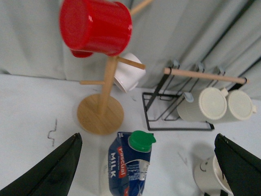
(1) What is the Euclidean distance from the gripper fingertips to the cup at (206, 173)? (in centimeters)
Solution: about 34.7 cm
(2) For alignment with the milk at (129, 167), how should the TCP move across and up or down in its own frame? (in centimeters)
Solution: 0.9 cm left, 9.7 cm down
(3) Along the approach axis only, how far from the fingertips to the milk at (129, 167)? (in centimeters)
Solution: about 5.0 cm
